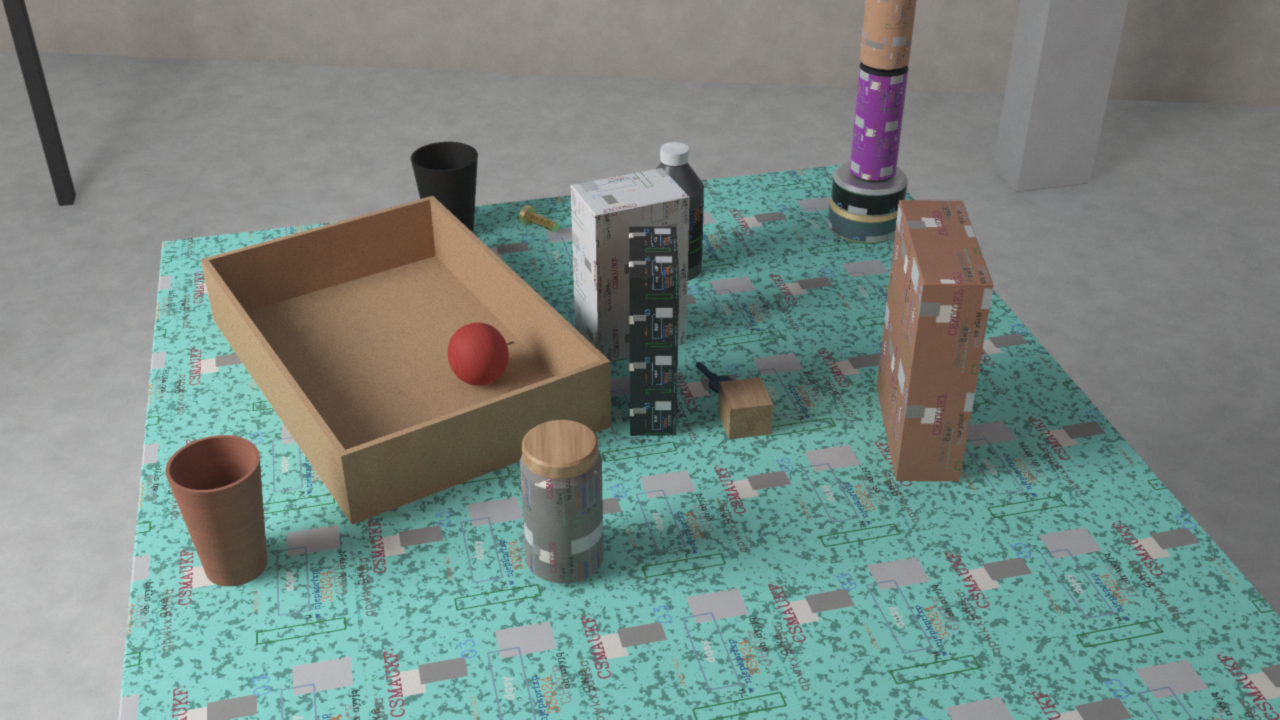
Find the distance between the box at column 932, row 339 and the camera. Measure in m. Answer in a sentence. Measured from the camera, the box at column 932, row 339 is 1.12 m away.
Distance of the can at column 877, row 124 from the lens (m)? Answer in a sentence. The z-distance from the camera to the can at column 877, row 124 is 1.49 m.
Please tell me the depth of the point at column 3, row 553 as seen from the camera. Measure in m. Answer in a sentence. Seen from the camera, the point at column 3, row 553 lies at a depth of 2.19 m.
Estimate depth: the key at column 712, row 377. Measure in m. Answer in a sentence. The z-distance from the camera to the key at column 712, row 377 is 1.33 m.
